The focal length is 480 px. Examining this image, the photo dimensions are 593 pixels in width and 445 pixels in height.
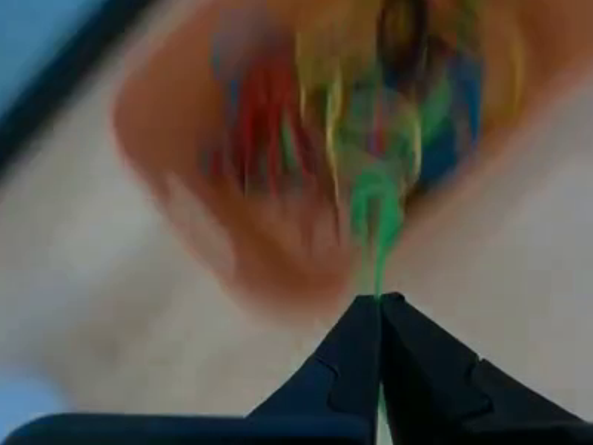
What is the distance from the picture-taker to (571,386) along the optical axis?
0.238 metres

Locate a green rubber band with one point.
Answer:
(369, 227)

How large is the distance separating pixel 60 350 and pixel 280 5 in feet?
0.820

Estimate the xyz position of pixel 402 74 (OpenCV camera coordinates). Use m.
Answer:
(0.054, -0.075, 0.242)

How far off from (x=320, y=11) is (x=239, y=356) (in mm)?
197

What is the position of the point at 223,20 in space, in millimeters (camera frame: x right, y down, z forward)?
(-39, -108, 261)

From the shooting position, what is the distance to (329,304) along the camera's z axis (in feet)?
0.872

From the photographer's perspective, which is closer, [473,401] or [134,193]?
[473,401]

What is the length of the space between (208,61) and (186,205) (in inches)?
3.10

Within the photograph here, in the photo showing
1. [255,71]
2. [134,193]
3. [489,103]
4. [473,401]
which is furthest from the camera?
[134,193]

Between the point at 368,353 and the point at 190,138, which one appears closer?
the point at 368,353

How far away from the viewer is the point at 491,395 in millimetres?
61

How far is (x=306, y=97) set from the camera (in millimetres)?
255

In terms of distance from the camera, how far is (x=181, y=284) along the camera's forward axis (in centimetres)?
29.3

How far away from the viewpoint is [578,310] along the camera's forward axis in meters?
0.239

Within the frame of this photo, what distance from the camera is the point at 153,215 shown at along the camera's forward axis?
299 millimetres

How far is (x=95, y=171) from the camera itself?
0.309m

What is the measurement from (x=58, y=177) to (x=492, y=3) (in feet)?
0.905
